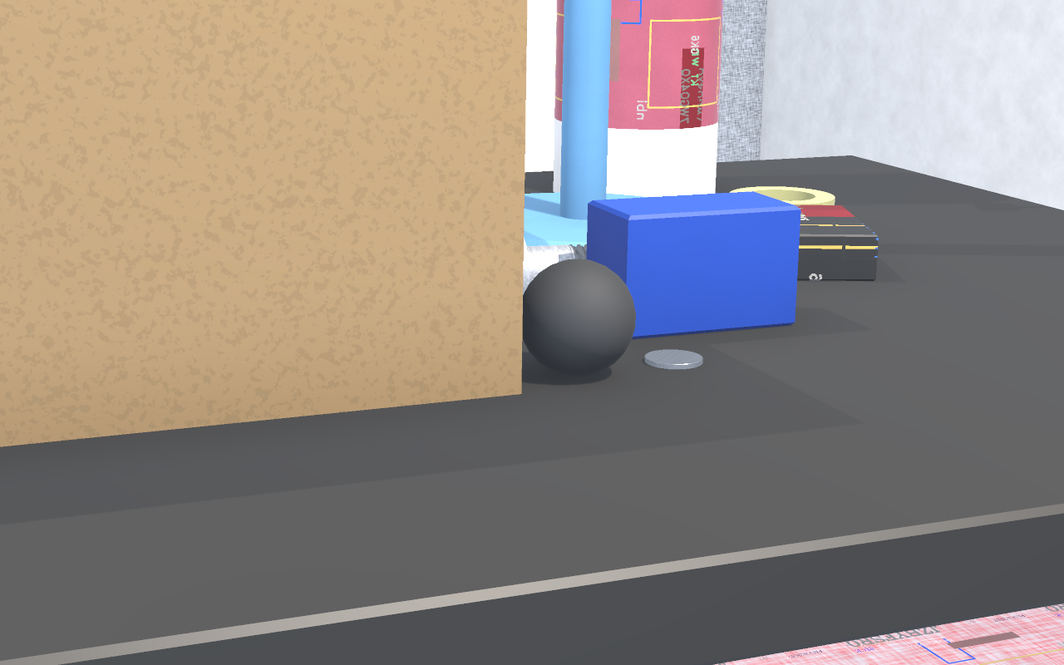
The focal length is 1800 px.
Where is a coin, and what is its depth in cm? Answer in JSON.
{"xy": [673, 359], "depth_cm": 63.0}
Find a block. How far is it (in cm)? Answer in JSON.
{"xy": [701, 259], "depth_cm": 66.6}
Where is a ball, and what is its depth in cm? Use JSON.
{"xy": [578, 317], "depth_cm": 59.2}
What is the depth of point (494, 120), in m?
0.566
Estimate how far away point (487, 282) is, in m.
0.578
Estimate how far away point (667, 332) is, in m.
0.668
